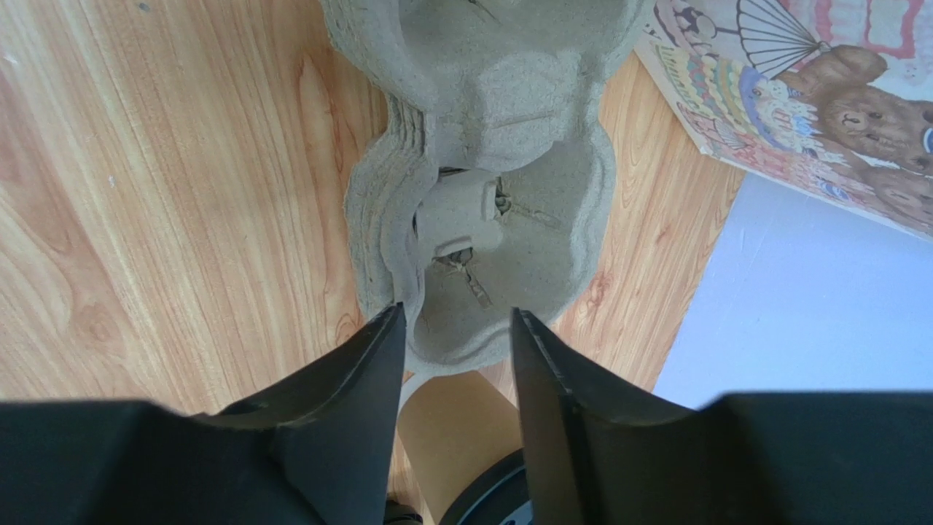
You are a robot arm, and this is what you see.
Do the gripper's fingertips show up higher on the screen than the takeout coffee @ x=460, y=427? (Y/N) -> Y.
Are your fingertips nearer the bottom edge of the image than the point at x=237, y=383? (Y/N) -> N.
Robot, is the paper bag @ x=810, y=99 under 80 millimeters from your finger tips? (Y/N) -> N.
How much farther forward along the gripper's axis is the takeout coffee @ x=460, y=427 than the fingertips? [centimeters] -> 1.2
